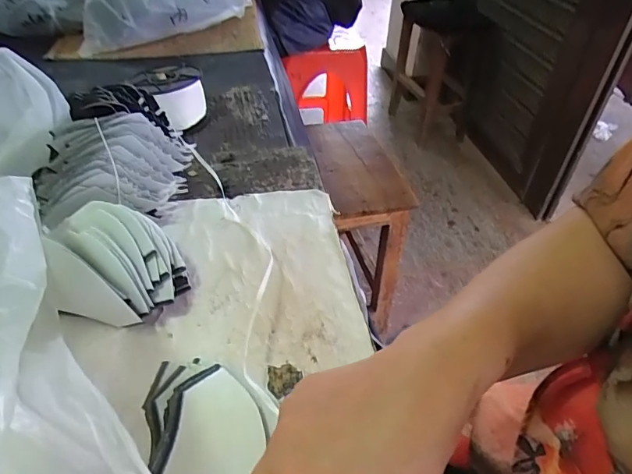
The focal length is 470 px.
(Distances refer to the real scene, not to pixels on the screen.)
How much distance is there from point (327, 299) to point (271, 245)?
7.9cm

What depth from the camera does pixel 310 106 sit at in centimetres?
203.9

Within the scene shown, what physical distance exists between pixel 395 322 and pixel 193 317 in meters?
0.985

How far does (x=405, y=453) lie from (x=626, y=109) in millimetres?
2348

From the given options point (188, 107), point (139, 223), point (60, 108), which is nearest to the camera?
point (139, 223)

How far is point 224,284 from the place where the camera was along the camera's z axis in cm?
39.5

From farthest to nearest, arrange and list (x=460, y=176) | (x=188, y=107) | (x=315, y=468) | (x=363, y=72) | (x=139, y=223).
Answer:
(x=460, y=176) → (x=363, y=72) → (x=188, y=107) → (x=139, y=223) → (x=315, y=468)

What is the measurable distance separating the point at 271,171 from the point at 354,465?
367 millimetres

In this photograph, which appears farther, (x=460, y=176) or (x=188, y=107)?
(x=460, y=176)

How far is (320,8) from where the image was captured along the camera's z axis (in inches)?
54.33

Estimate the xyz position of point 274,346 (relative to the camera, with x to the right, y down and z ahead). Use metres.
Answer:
(-0.031, 0.081, 0.349)

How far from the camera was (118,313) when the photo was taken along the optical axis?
339 millimetres

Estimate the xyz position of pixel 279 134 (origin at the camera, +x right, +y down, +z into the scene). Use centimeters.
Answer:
(-4.6, -12.9, 59.3)

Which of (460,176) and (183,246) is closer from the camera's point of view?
(183,246)

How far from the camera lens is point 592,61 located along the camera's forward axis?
1460 millimetres

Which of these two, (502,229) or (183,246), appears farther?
(502,229)

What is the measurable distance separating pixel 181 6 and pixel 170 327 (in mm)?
678

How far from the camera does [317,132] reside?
1059mm

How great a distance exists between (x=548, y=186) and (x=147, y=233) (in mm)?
1523

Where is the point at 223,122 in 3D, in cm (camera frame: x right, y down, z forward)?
(-12.1, -15.0, 61.7)

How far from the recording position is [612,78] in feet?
4.272

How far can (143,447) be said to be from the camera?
289 mm

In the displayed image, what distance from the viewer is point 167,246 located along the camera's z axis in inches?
14.83
